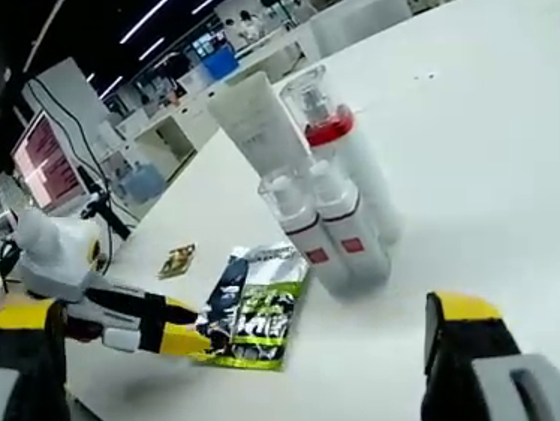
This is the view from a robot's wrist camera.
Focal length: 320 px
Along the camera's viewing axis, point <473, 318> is 3.1 in out.
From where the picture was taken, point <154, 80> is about 184.7 in away.
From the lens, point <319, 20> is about 43.7 in away.
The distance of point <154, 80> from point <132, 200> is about 94.3 in.
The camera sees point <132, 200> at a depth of 140.0 in.
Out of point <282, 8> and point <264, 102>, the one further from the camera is point <282, 8>.
